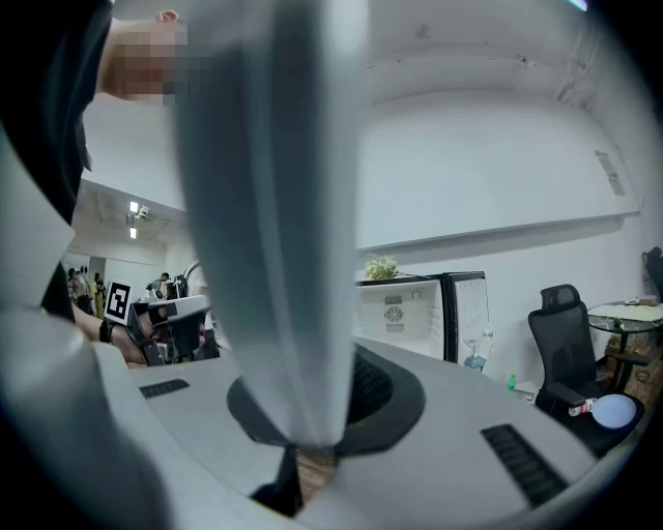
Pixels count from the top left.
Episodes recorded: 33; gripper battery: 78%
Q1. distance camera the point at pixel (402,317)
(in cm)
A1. From the lens, the point at pixel (402,317) is about 74.1 cm away.

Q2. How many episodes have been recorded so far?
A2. 33 episodes

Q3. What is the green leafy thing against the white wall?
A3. It is a small plant.

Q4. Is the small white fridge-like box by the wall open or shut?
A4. Open

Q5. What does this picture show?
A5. A fisheye view of a white-walled room, with a large blurry grey robot part in front, a person at the left, and an open fridge-like box and a black office chair at the right.

